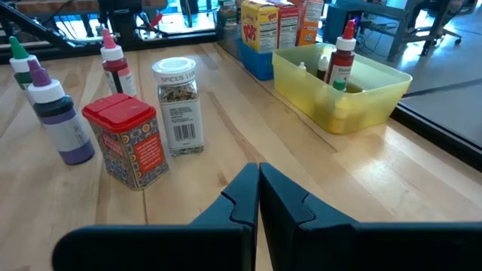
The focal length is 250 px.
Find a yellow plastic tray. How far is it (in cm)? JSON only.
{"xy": [343, 112], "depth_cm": 31.3}
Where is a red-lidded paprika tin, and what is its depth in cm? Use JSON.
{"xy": [121, 116], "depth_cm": 22.2}
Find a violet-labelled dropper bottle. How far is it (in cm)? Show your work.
Pixel: (54, 108)
Edges: (28, 61), (85, 161)
Size in the image = √((85 - 28)² + (161 - 61)²) = 115 px
Real size ≈ 11.8 cm
Distance from the camera = focal length × real size / size in the image = 250 × 11.8 / 115 = 25.7 cm
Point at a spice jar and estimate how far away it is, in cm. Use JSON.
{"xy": [175, 71], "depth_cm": 24.1}
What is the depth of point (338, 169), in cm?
28.1
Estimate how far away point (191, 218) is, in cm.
22.9
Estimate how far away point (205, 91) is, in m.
0.442
